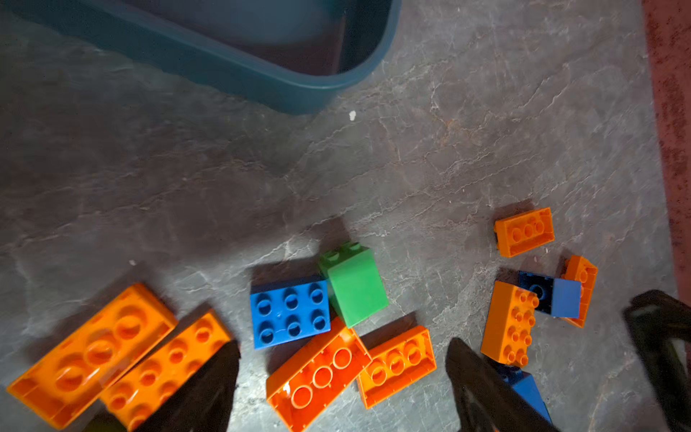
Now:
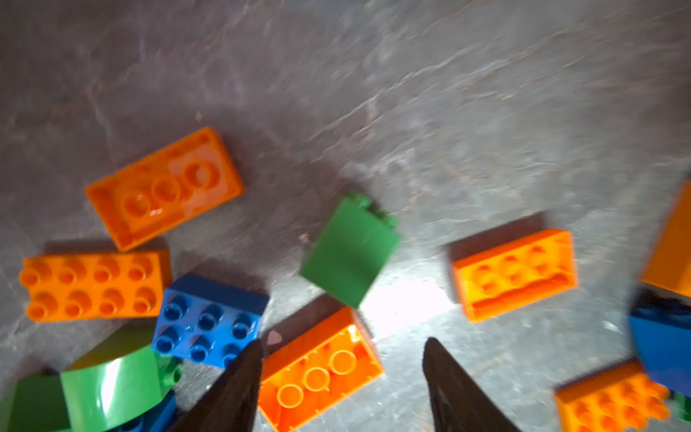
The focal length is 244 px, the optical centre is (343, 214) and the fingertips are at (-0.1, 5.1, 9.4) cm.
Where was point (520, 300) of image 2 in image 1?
[401, 384]
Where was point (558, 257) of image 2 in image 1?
[424, 347]
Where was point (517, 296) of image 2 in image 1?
[399, 381]
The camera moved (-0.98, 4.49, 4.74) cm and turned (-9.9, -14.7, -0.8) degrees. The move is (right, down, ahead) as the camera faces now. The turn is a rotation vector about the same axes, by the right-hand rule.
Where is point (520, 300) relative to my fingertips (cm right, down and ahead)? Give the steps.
In image 1: (401, 384)
Lens distortion: small
Corrected for the turn = (401, 384) rotated by (9.9, 14.7, 0.8) degrees = (461, 341)
Disparity in x = 461 - 520 = -59 px
Pixels from centre = 461 - 343 = 118 px
Depth = (focal length × move right - pixels from centre × move ahead) / disparity = (244 × (-0.98) - 118 × 4.74) / (-59) = (-239.12 - 559.32) / (-59) = -798.44 / (-59) = 13.5 cm
Right of the camera ≈ 9.9 cm
Down from the camera ≈ 4.5 cm
Offset = (right, down, depth) - fingertips = (9.9, 4.5, 13.5) - (-0.1, 5.1, 9.4) = (10.0, -0.6, 4.1) cm
Is that point where the fingertips would close? no
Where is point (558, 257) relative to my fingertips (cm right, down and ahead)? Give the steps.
In image 1: (424, 347)
Lens distortion: small
Corrected for the turn = (424, 347) rotated by (9.9, 14.7, 0.8) degrees = (490, 310)
Disparity in x = 490 - 558 = -68 px
Pixels from centre = 490 - 343 = 147 px
Depth = (focal length × move right - pixels from centre × move ahead) / disparity = (244 × (-0.98) - 147 × 4.74) / (-68) = (-239.12 - 696.78) / (-68) = -935.9 / (-68) = 13.8 cm
Right of the camera ≈ 12.3 cm
Down from the camera ≈ 2.3 cm
Offset = (right, down, depth) - fingertips = (12.3, 2.3, 13.8) - (-0.1, 5.1, 9.4) = (12.4, -2.8, 4.4) cm
Is that point where the fingertips would close? no
